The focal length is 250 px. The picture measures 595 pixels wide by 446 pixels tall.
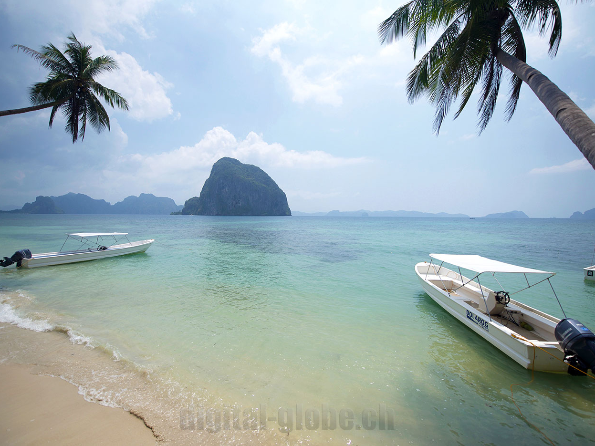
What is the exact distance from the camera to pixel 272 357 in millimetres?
5729

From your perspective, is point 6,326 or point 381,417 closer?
point 381,417

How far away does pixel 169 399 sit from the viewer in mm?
4173

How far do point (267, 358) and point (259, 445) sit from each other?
2.28 metres

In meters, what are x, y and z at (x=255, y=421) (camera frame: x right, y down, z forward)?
(-0.65, 3.08, 3.82)

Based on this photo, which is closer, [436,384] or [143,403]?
[143,403]

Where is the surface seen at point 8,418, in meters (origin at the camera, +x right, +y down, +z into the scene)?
(-4.12, 2.79, 3.54)

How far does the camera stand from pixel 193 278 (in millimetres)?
12878

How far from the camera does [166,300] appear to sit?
936 centimetres

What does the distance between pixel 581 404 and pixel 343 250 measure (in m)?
19.7

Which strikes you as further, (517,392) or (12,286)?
(12,286)

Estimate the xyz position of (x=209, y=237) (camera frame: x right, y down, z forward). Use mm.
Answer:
(-12228, 2087, 34454)

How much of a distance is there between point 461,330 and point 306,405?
583 cm

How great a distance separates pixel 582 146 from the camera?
12.1ft

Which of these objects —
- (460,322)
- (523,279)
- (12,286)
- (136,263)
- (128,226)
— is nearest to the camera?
(460,322)

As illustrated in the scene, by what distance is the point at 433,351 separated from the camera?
20.9 feet

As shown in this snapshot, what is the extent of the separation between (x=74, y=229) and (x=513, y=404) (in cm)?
5817

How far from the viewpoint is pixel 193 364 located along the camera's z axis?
5302mm

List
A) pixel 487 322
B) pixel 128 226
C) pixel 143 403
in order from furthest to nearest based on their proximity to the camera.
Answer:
pixel 128 226 → pixel 487 322 → pixel 143 403

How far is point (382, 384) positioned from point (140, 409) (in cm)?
429

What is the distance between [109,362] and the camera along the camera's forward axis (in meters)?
5.16

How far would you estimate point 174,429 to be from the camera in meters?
3.57

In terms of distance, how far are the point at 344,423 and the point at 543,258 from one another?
87.0 ft
